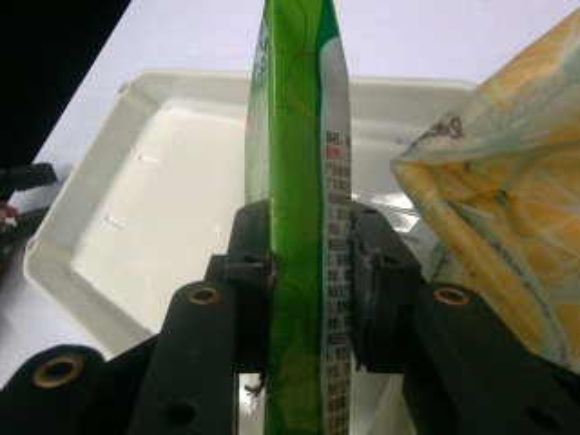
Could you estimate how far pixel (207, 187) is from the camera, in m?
0.303 m
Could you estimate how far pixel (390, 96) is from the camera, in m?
0.217 m
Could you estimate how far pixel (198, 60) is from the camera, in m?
0.384 m
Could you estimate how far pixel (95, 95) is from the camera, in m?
0.470 m
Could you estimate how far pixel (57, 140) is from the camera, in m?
0.471 m
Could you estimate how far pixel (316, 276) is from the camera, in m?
0.083 m
